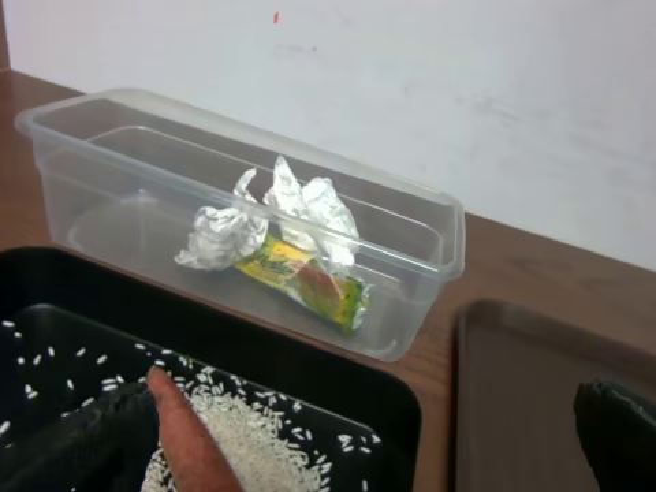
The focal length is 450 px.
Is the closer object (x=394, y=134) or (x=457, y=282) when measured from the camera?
(x=457, y=282)

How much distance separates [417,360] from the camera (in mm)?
347

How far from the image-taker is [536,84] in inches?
20.52

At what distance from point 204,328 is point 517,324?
0.944 ft

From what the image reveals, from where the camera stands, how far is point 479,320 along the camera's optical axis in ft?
1.332

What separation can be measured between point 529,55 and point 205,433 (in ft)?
1.711

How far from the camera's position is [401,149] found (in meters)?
0.595

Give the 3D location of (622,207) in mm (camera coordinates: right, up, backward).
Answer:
(401, 53, -569)

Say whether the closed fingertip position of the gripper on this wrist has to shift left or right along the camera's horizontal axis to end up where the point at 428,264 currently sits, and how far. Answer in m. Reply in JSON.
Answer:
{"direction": "right", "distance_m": 0.057}

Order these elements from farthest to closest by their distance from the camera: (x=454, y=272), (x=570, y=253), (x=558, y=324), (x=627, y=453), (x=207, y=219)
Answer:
(x=570, y=253), (x=558, y=324), (x=207, y=219), (x=454, y=272), (x=627, y=453)

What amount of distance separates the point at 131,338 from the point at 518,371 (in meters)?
0.298

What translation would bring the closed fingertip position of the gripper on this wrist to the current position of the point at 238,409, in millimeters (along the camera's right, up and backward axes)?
(-61, -65, -179)

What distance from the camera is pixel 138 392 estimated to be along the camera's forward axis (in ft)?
0.303

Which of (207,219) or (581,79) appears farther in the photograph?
(581,79)

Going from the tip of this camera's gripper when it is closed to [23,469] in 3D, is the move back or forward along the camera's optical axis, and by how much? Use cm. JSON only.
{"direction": "back", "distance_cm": 3.2}

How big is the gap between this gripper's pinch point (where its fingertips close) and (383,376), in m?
0.182

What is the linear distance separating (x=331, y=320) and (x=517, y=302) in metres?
0.233

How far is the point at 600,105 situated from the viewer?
517mm

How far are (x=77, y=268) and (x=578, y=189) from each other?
57.6 cm

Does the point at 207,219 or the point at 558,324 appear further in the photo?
the point at 558,324

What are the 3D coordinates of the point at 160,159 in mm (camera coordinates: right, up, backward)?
(-159, 83, -438)

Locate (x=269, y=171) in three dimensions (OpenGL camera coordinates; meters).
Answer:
(-0.052, 0.068, -0.414)

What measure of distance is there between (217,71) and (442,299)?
1.365ft

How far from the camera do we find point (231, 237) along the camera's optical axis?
308mm

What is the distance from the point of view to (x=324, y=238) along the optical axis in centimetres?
28.5

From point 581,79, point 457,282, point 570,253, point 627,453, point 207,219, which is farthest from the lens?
point 570,253

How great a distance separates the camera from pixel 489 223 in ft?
1.972
